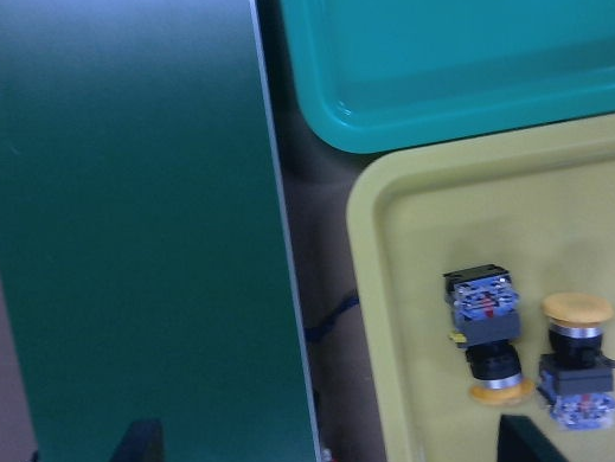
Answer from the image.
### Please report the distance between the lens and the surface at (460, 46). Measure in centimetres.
32.5

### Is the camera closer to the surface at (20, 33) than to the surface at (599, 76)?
Yes.

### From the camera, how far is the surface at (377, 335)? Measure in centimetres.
32.3

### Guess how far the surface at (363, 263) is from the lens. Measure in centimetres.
31.7

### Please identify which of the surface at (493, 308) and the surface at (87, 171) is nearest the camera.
surface at (87, 171)

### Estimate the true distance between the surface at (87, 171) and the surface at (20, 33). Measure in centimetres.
7.2

